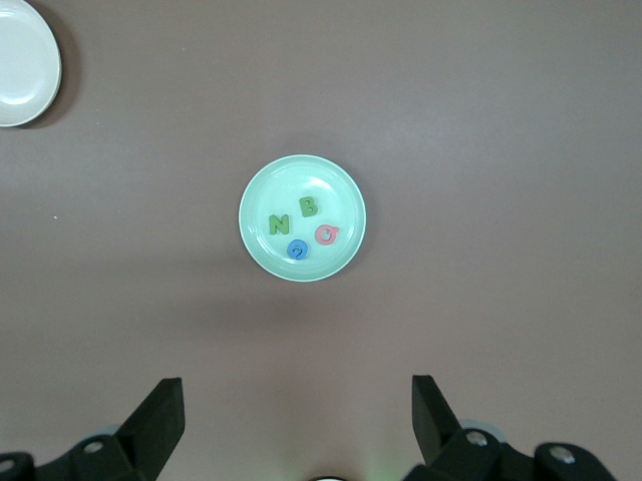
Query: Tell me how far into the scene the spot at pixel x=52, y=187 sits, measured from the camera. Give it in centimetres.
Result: It's 64.5 centimetres away.
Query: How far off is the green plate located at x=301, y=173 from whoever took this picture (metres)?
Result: Roughly 0.615 metres from the viewpoint.
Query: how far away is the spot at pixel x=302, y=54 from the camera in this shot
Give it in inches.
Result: Maybe 23.4 inches.
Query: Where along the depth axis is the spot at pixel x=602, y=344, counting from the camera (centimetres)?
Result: The spot at pixel x=602, y=344 sits about 62.9 centimetres away.
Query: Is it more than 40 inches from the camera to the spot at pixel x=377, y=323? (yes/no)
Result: no
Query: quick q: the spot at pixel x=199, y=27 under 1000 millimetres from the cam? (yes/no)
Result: yes
